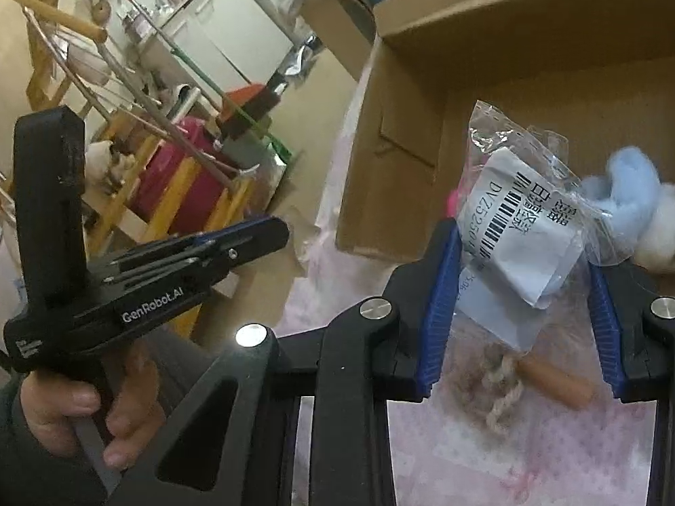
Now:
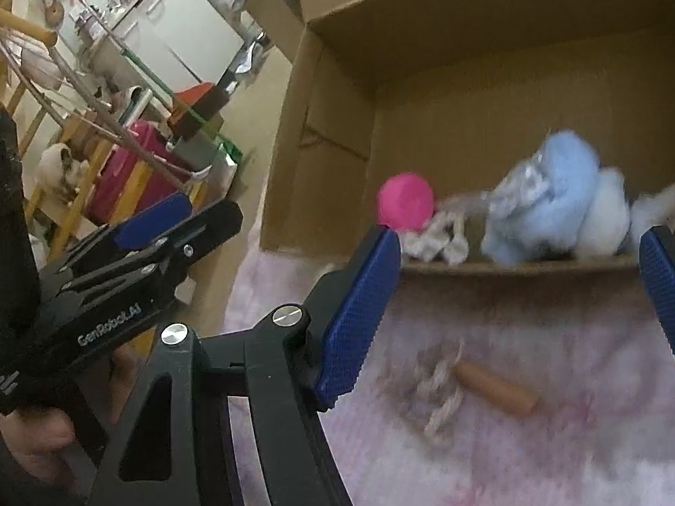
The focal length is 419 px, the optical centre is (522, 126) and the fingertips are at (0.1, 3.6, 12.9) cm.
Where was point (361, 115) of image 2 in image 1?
[429, 125]
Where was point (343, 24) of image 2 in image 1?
[417, 39]
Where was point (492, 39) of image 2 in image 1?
[558, 58]
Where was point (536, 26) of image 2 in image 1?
[601, 47]
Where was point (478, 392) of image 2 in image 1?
[537, 384]
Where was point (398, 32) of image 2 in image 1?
[470, 49]
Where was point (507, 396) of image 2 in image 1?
[564, 388]
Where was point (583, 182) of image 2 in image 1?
[644, 195]
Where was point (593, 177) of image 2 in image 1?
[654, 190]
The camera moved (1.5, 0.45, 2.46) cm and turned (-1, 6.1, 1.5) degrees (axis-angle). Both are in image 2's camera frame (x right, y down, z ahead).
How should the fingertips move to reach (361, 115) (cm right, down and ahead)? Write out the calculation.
Match in image 1: (429, 125)
Lens distortion: too large to triangulate
Depth ~ 35.2 cm
Right of the camera ~ -14.3 cm
Down from the camera ~ -0.9 cm
From the fingertips = (right, down, depth) - fingertips = (-14.3, -0.9, 35.2) - (0.1, 3.6, 12.9) = (-14.4, -4.5, 22.3) cm
Between the fingers? no
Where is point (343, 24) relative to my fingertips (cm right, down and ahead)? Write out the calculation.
Match in image 1: (417, 39)
Lens distortion: too large to triangulate
Depth ~ 30.1 cm
Right of the camera ~ -14.0 cm
Down from the camera ~ -8.0 cm
From the fingertips = (right, down, depth) - fingertips = (-14.0, -8.0, 30.1) - (0.1, 3.6, 12.9) = (-14.1, -11.6, 17.2) cm
Between the fingers? no
